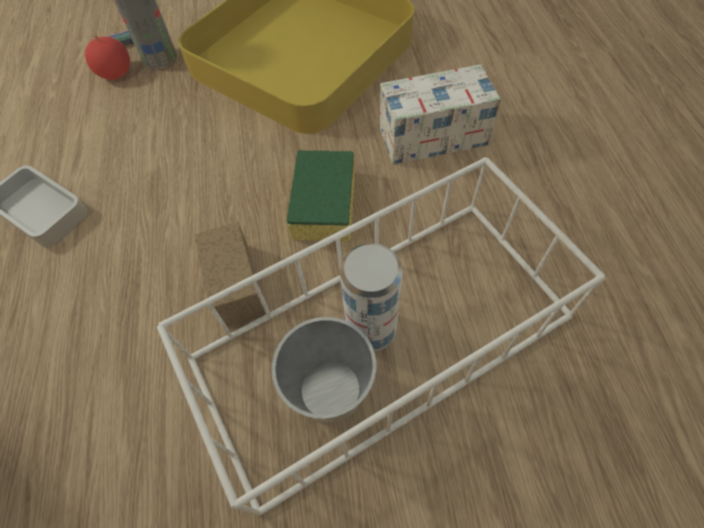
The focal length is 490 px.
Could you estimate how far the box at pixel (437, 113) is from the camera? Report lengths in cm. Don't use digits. fifty-eight centimetres
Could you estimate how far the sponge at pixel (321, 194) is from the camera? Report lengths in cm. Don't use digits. fifty-seven centimetres
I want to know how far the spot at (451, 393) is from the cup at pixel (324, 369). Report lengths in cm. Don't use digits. thirteen centimetres
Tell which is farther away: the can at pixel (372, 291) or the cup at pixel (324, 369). the cup
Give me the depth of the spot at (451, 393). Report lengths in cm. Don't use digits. forty-eight centimetres
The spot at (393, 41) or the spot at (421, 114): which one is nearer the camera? the spot at (421, 114)
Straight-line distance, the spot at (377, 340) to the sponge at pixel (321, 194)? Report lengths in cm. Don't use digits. nineteen centimetres
